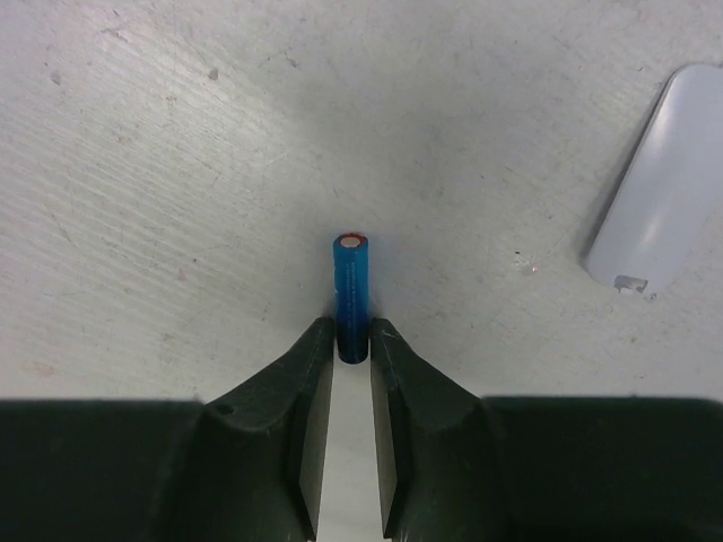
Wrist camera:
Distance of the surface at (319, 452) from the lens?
Approx. 10.4 cm

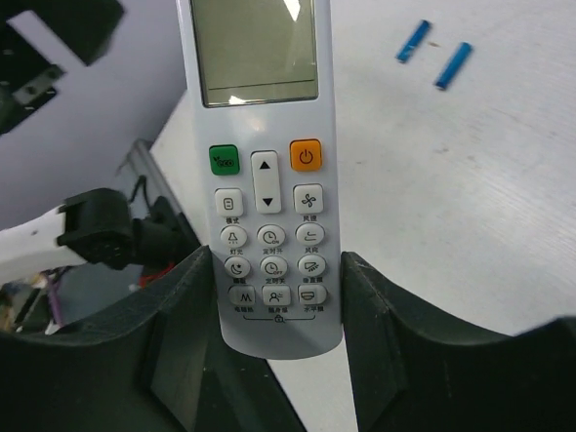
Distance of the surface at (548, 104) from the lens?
Approx. 28.6 cm

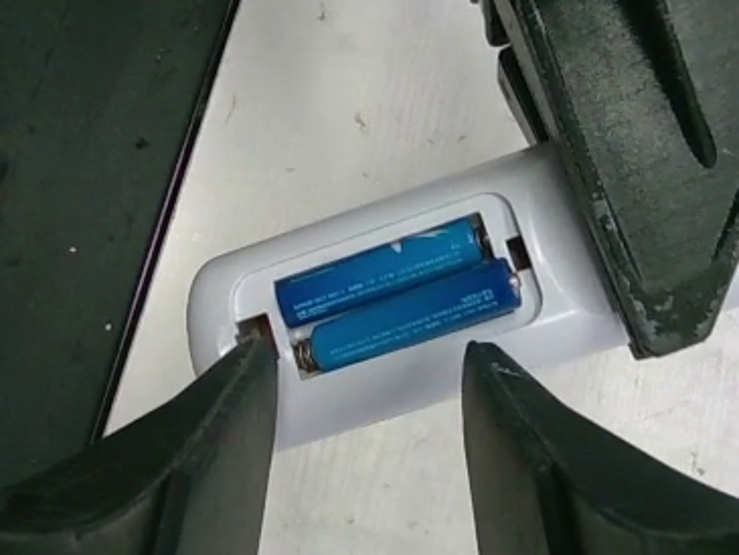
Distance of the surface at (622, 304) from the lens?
Approx. 14.6 cm

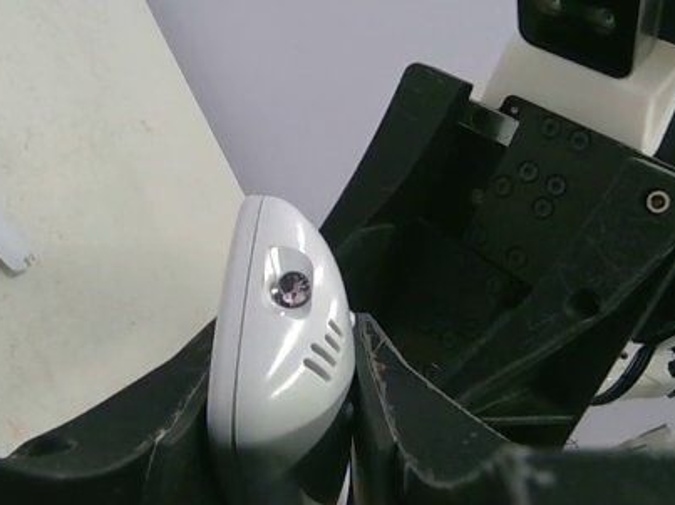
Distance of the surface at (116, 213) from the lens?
Approx. 52.2 cm

